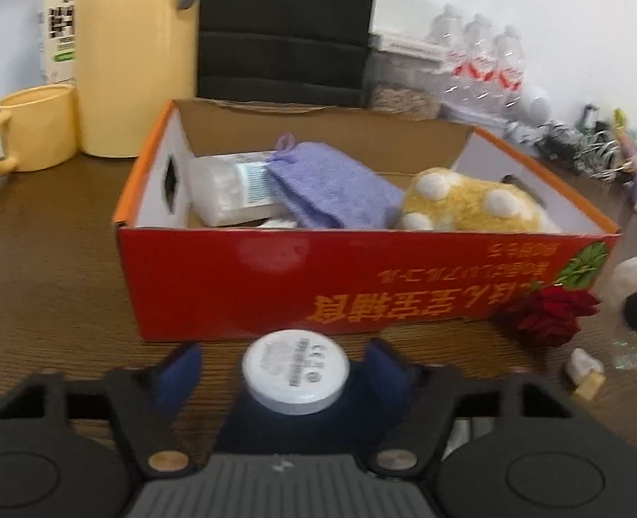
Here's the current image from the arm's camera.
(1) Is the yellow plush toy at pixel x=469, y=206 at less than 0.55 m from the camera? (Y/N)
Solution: Y
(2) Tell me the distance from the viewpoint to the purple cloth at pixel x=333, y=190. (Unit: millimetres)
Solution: 271 mm
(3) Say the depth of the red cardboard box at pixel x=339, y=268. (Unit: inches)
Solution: 6.9 in
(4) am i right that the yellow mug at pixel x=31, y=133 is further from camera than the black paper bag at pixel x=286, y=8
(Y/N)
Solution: N
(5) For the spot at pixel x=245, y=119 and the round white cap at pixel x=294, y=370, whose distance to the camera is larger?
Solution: The spot at pixel x=245, y=119
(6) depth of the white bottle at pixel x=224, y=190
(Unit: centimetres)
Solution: 25.0 cm
